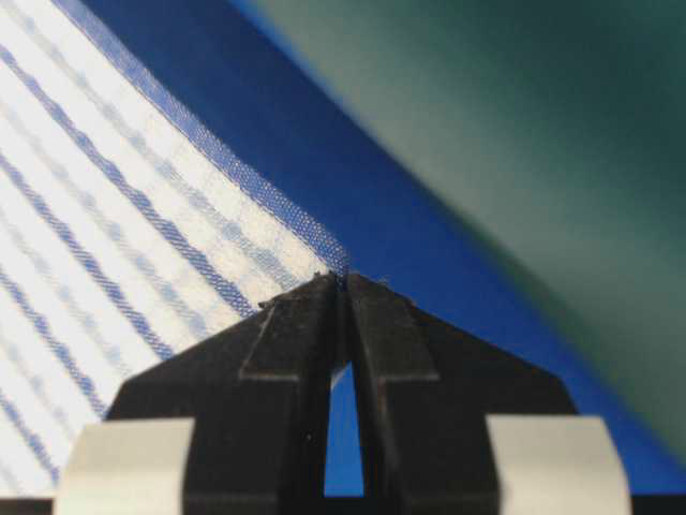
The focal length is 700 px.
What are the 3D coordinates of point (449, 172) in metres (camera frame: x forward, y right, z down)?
(0.253, 0.040, -0.035)

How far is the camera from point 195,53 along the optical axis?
268mm

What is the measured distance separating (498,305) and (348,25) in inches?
4.72

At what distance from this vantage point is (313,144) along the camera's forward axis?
0.259m

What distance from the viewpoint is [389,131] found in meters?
0.260

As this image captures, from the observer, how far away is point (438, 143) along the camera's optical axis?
0.255 meters

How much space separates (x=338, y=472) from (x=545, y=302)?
92 mm

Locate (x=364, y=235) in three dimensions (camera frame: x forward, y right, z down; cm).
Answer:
(24.9, 0.9, -1.1)

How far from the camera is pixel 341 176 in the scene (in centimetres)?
25.6

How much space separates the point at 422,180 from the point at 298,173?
0.046m

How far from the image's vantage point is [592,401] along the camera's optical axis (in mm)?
232

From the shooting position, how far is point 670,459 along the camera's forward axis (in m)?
0.225

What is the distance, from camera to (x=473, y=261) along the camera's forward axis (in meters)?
0.247

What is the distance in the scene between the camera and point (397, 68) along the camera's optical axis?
10.26 inches

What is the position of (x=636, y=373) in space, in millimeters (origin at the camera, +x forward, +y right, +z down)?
(234, 100, 36)

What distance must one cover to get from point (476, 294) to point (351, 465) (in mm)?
72

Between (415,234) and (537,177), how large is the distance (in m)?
0.047
